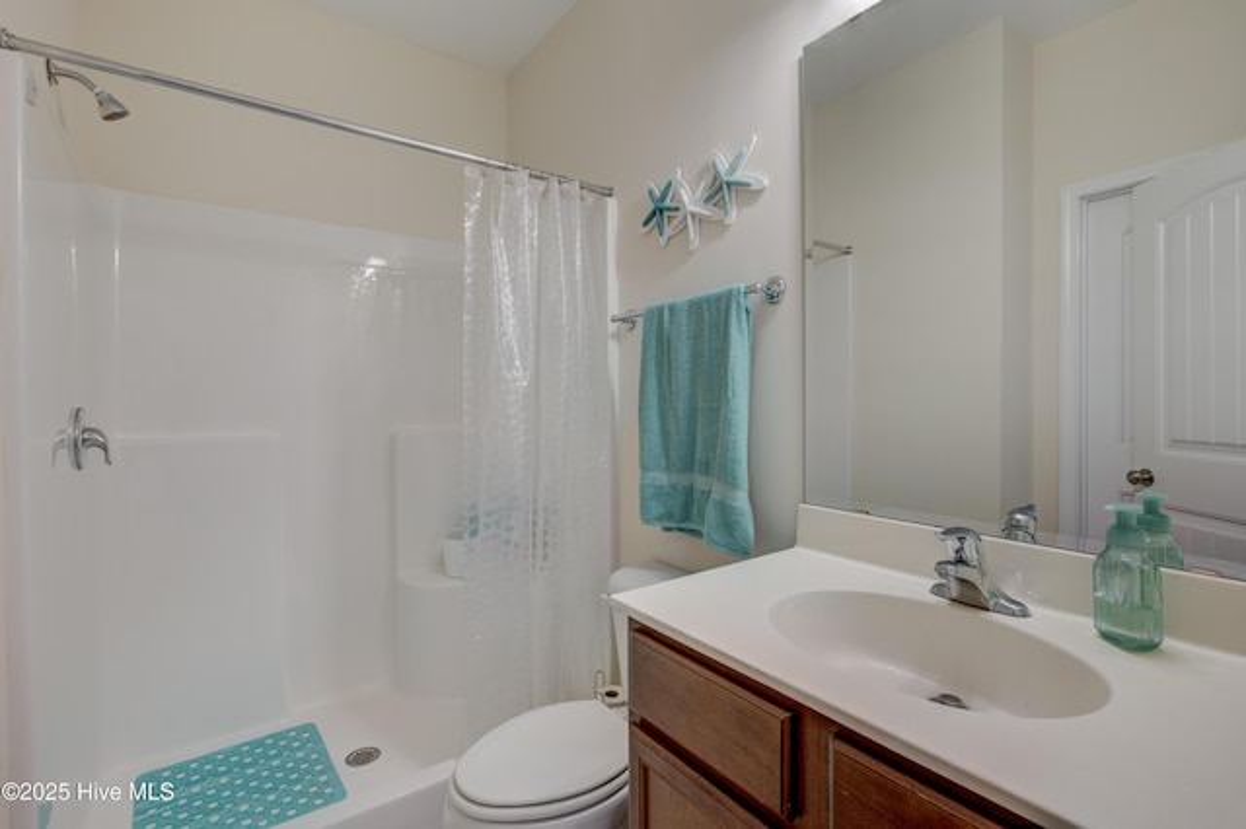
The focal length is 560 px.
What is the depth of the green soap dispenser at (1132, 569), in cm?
77.9
